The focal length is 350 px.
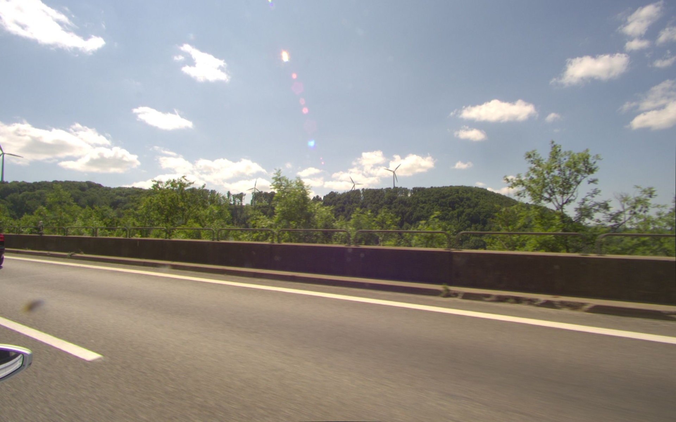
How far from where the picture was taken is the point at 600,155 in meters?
17.2

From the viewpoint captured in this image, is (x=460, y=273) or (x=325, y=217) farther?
(x=325, y=217)

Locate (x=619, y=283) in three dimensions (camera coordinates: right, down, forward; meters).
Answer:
(4.86, 1.11, 5.99)

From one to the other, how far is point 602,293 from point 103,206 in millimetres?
42183

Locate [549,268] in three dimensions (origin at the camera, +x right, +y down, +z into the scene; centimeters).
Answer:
(396, 92, 649)

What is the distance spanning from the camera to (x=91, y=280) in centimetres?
899

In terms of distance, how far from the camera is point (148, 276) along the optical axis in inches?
376

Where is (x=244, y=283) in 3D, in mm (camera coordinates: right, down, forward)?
(-2319, 1565, 8549)

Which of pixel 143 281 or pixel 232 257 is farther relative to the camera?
pixel 232 257

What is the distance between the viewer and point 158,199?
29.5 metres

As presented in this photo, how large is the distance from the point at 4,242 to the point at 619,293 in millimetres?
16498

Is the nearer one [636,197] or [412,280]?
[412,280]

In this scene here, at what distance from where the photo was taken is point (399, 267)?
796 cm

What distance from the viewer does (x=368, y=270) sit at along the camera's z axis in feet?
27.2

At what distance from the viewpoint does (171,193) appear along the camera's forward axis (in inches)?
1094

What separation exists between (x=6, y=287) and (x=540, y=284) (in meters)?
11.5

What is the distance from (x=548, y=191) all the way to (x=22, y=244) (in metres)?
27.5

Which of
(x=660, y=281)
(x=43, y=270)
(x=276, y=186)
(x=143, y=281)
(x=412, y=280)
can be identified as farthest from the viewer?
(x=276, y=186)

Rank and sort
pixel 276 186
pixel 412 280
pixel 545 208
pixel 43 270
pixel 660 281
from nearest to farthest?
pixel 660 281
pixel 412 280
pixel 43 270
pixel 276 186
pixel 545 208

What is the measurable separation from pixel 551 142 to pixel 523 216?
434 cm

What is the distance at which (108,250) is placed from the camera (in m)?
14.0

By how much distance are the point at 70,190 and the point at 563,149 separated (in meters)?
33.8

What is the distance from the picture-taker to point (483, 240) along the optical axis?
22605mm
